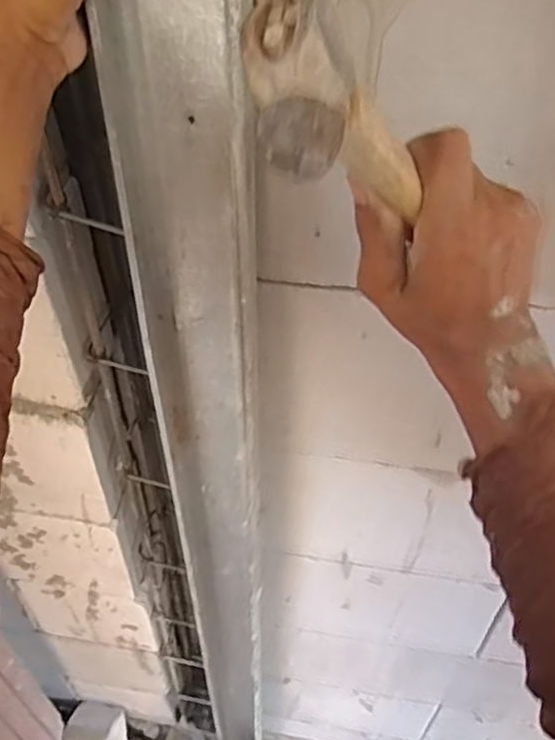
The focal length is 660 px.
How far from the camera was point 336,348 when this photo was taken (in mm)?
514

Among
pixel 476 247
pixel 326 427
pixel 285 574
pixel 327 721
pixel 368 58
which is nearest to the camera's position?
pixel 476 247

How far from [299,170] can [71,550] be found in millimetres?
778

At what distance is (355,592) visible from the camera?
81.6 cm

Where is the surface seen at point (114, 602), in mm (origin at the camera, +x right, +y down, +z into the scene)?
(-239, 341, 953)

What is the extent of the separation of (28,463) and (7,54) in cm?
51.3

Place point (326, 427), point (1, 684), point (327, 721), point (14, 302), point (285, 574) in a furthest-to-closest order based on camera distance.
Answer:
point (327, 721), point (1, 684), point (285, 574), point (326, 427), point (14, 302)

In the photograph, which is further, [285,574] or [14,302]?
[285,574]

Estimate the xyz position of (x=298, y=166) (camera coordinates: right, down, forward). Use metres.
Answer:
(0.006, -0.058, 0.190)

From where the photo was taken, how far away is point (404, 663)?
95.0 cm

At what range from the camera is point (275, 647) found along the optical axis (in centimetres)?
95.6

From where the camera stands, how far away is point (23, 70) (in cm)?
29.6

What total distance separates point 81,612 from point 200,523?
1.410 ft

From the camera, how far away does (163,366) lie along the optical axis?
1.747 feet

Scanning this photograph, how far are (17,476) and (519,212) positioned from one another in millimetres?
621

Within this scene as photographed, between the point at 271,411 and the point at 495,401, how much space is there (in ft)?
0.88

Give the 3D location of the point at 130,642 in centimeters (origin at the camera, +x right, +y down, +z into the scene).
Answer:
(-23.8, 44.1, 105.2)

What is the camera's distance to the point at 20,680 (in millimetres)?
982

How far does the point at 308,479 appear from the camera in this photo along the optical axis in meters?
0.65

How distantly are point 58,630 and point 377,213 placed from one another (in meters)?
1.00

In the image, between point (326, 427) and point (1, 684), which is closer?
point (326, 427)

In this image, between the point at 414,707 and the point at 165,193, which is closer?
the point at 165,193

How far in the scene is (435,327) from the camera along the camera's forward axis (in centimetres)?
32.1
